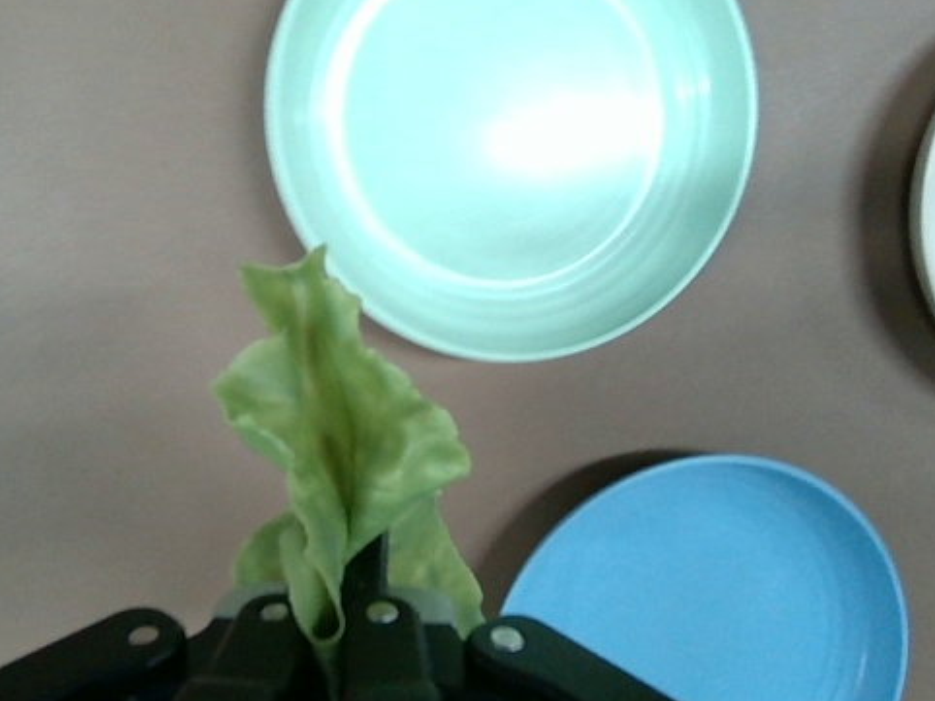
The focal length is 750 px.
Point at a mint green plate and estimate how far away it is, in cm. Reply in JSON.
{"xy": [511, 63], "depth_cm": 31.5}
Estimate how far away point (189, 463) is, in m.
0.32
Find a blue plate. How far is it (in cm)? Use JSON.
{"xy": [726, 577], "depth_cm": 35.1}
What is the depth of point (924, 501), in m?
0.37
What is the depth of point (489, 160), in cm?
31.8
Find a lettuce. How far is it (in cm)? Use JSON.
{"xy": [369, 451], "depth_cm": 13.7}
